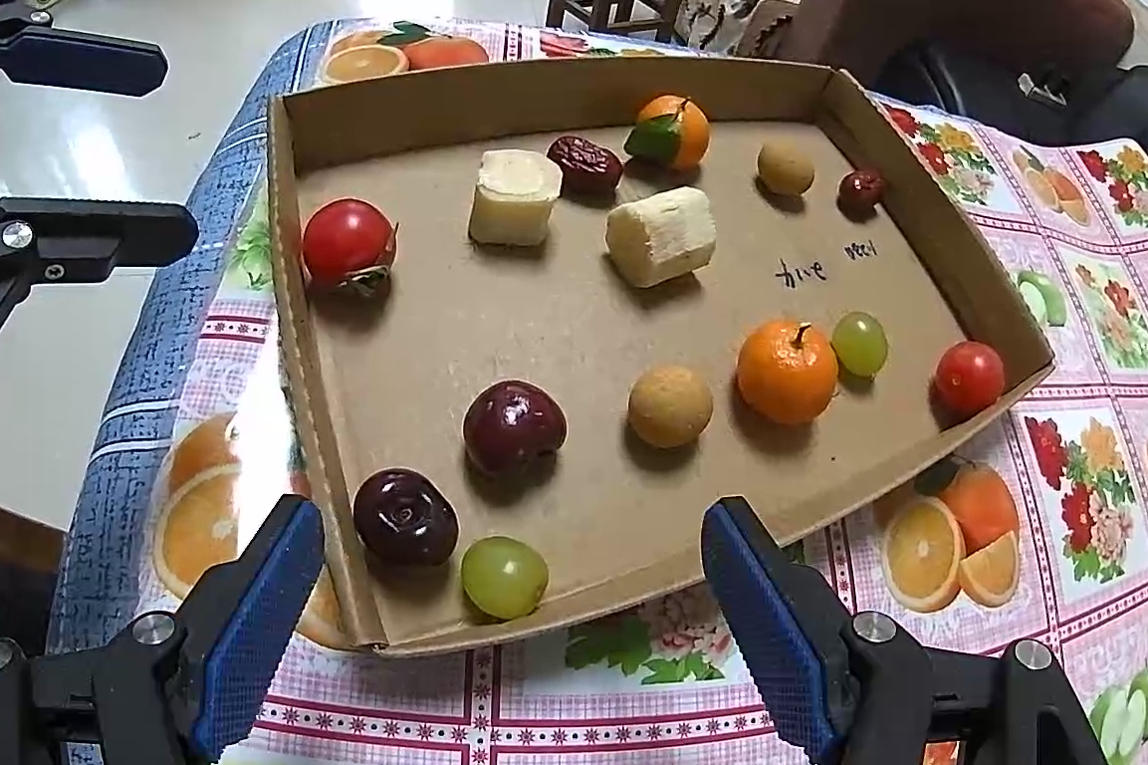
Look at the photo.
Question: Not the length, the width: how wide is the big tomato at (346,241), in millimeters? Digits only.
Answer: 32

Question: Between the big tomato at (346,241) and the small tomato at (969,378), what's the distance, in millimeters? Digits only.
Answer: 247

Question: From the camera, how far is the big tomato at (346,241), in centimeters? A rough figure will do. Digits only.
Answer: 19

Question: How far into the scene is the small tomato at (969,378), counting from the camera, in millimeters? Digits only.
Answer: 201

